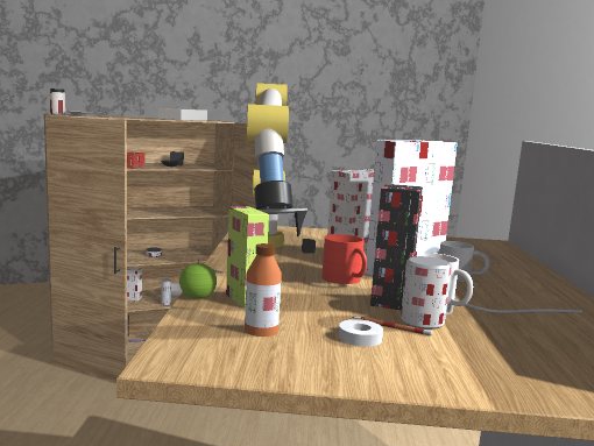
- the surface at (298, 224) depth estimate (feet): 4
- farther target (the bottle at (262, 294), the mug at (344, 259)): mug
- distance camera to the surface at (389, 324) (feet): 3
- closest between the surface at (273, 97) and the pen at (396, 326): pen at (396, 326)
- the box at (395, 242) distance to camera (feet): 4
